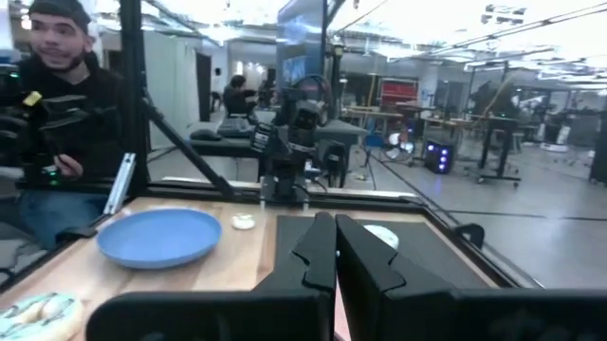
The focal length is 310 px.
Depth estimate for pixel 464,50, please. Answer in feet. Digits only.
14.7

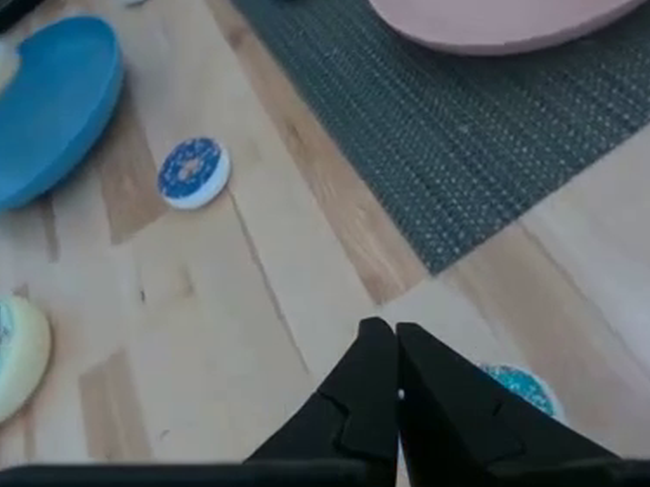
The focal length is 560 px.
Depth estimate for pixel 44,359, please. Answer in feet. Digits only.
1.1

